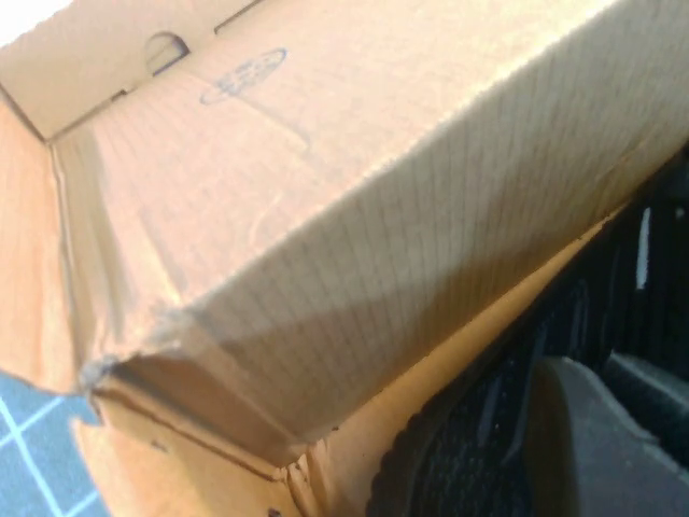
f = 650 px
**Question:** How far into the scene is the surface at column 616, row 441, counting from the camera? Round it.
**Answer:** about 8cm

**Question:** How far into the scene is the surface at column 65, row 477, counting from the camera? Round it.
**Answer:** about 24cm

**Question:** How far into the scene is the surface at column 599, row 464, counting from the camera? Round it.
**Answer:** about 8cm

